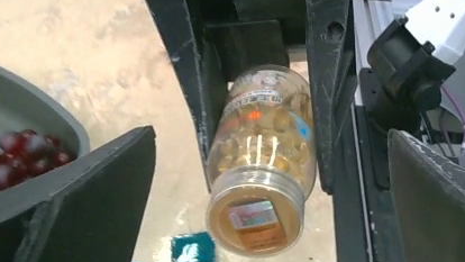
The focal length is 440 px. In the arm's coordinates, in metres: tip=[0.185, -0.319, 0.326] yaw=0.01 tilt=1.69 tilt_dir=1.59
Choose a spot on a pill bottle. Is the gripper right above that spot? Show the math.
Pill bottle: pixel (261, 159)
Where the gripper would land: (265, 191)
Error right in the picture: about -0.002 m
Error up in the picture: about 0.017 m
Picture right, in the arm's axes = (cos(yaw), sin(yaw)) = (cos(0.01), sin(0.01)) = (1.000, 0.010)
Picture up, in the arm's axes = (-sin(yaw), cos(yaw)) = (-0.010, 1.000)
Move = error right * picture right + error up * picture up = -0.002 * (1.000, 0.010) + 0.017 * (-0.010, 1.000) = (-0.002, 0.017) m
Target = tip + move = (0.185, -0.319) + (-0.002, 0.017) = (0.183, -0.302) m
Distance to move = sqrt((-0.002)^2 + 0.017^2) = 0.017 m
Lined up (within 0.02 m)? 0.017 < 0.02, so yes
